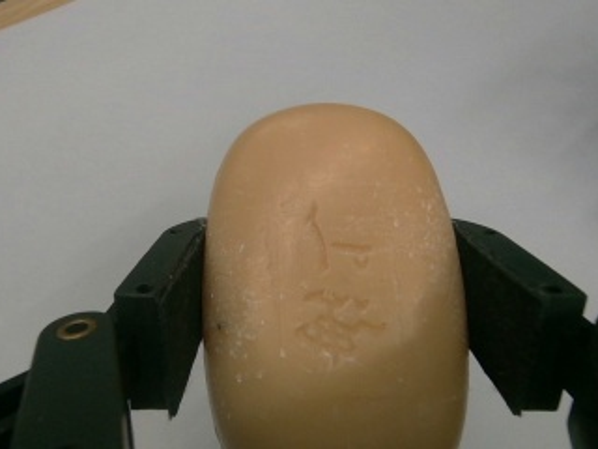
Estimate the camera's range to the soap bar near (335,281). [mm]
The soap bar near (335,281) sits about 74 millimeters away.

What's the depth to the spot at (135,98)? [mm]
Around 262 millimeters.

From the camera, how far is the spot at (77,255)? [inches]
Approximately 8.0 inches.

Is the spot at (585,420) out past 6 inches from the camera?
Nope

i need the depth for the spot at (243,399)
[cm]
Around 7.2 centimeters.

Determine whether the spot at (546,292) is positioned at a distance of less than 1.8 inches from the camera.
Nope

